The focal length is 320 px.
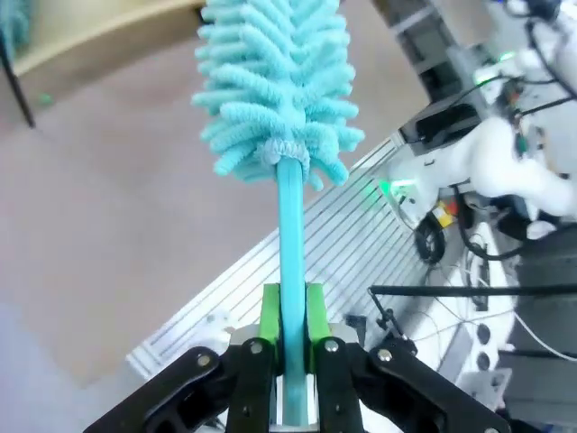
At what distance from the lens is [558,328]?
213.5cm

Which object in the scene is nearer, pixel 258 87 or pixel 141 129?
pixel 258 87

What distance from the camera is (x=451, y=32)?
1403mm

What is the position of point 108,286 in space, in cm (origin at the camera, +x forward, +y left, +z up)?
(45.3, 29.5, -8.7)

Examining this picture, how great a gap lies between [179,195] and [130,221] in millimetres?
97

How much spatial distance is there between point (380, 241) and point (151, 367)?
0.711 metres

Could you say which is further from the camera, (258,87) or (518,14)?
(518,14)

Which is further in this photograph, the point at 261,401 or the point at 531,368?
the point at 531,368

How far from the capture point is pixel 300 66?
4.93 inches

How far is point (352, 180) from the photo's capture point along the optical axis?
3.061 feet

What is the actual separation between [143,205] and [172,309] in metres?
0.179

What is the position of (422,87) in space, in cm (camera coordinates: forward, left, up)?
(96.7, -42.8, 48.4)

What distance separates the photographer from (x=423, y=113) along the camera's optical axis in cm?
194.2

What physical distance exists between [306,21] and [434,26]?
12.865 feet

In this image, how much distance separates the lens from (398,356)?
9.9 centimetres

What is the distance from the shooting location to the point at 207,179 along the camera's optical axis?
0.561m

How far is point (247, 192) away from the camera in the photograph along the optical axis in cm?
60.1

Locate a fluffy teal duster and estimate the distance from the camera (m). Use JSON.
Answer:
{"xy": [275, 81], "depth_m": 0.123}
